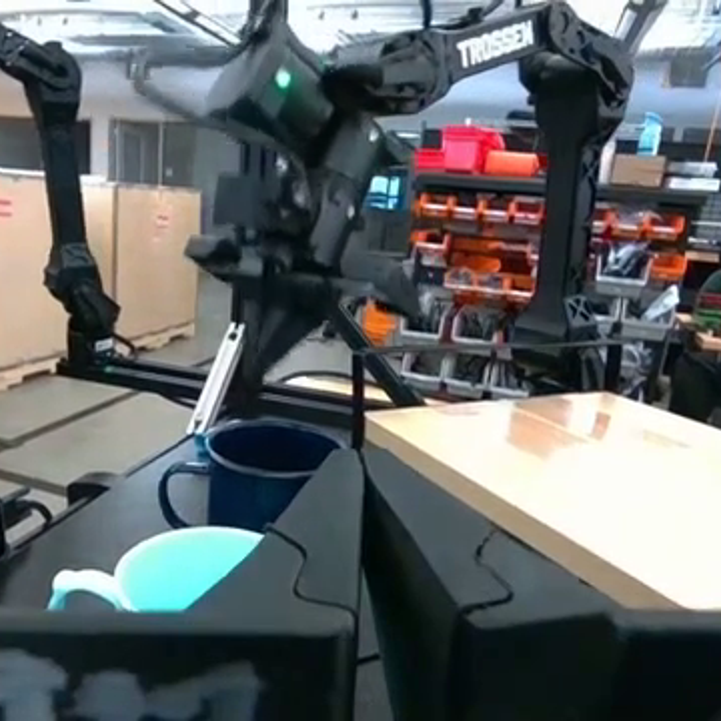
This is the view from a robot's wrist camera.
Looking at the image, how far left or right of the fingertips is the handle at (191, 467) (centimetres)? Round it. Number only. Positive means right.
-8
can u tell if the dark navy mug at (261, 453) is left or right of gripper
left
After a 40 cm push forward along its pointing axis, is the end effector still shy of the turquoise mug at (177, 563)?
No
